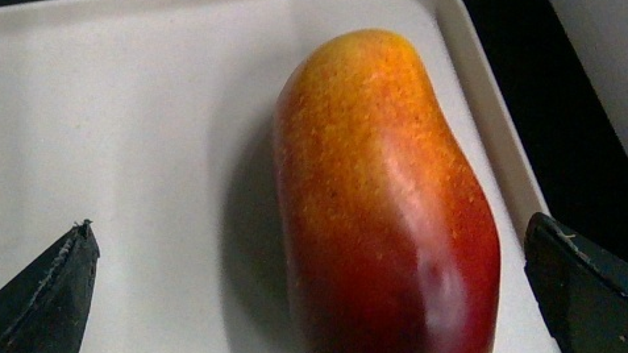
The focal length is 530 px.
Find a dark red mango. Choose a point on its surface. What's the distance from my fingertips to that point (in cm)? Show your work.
Where the fingertips would meet: pixel (308, 237), depth ≈ 10.0 cm
Dark red mango: pixel (387, 231), depth ≈ 13.1 cm
Forward = object depth − fingertip depth = 13.1 − 10.0 = 3.1 cm
Right of the fingertips ≈ 2.2 cm
Down from the fingertips ≈ 0.6 cm
Straight-line distance = √(forward² + right² + down²) = √(3.1² + 2.2² + 0.6²) = 3.8 cm
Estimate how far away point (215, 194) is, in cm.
19.3
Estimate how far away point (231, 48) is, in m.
0.217
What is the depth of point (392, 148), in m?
0.142
